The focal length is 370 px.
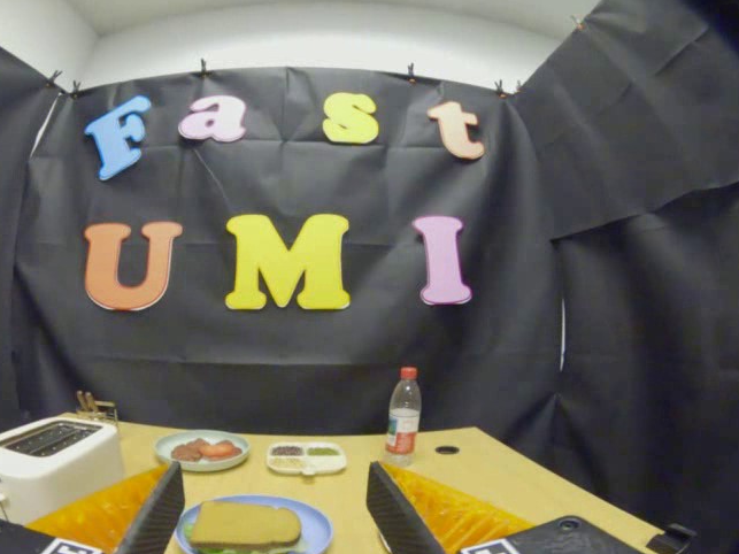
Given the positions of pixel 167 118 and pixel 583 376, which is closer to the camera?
pixel 583 376

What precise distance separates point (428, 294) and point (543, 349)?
1.396 feet

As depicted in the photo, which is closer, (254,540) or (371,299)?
(254,540)

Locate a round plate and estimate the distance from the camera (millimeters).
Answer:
(201, 449), 607 millimeters

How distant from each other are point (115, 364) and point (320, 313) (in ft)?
2.024

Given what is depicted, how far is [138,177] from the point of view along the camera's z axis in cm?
95.8

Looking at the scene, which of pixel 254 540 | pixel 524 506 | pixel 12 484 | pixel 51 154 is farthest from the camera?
pixel 51 154

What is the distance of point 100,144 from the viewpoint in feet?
3.022

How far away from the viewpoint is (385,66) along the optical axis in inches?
46.98

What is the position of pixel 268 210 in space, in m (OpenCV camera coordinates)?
(-0.285, -0.224, 1.032)

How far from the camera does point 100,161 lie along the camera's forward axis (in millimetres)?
922

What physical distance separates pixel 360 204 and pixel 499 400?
804 millimetres

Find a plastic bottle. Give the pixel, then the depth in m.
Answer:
(402, 418), 0.655 m

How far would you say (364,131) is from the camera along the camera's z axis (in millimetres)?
1123

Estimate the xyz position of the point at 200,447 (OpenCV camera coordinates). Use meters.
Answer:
(-0.330, 0.400, 0.619)

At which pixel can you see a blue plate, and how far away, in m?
(310, 549), 0.318 m

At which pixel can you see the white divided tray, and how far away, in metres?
(306, 458), 0.650 metres

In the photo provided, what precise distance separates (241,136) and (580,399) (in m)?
1.389

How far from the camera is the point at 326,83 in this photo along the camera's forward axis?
3.701 ft

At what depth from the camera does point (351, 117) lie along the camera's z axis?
1.122 m

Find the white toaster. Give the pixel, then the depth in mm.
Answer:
[40,463], 191 mm

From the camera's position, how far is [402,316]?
40.98 inches
